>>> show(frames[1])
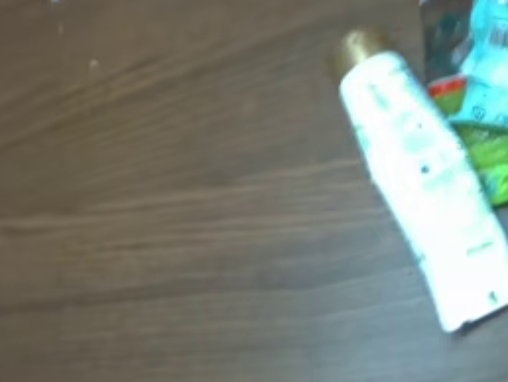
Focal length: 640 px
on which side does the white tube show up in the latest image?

right

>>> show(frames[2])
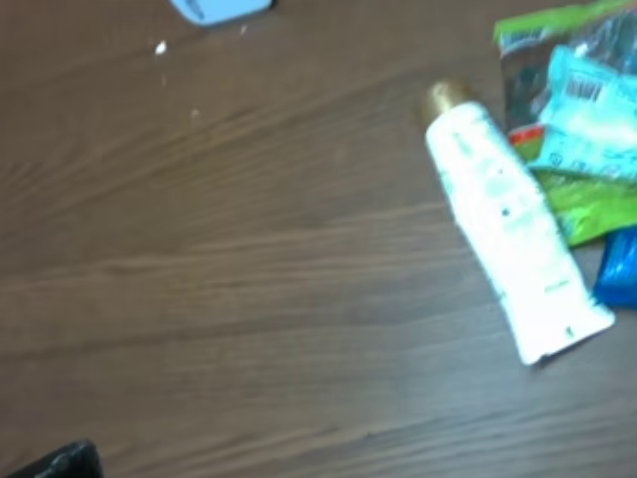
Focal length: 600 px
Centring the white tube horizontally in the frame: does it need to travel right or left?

left

